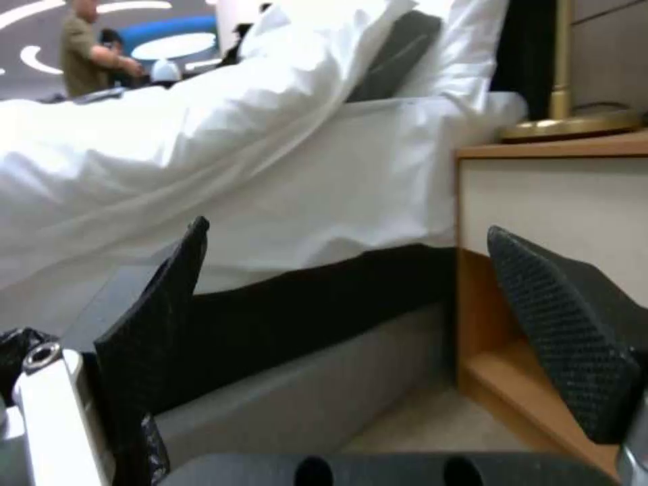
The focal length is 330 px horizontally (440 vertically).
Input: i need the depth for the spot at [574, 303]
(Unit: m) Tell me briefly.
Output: 0.081 metres or so.
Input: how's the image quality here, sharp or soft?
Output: It's a bit soft and low-res overall, with the background blurry.
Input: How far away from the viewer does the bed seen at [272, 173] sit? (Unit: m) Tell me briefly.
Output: About 0.473 metres from the camera.
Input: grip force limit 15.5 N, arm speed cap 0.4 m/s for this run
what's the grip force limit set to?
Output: The grip force limit is 15.5 N.
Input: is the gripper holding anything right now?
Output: No, it's empty.
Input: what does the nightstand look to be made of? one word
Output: Wood
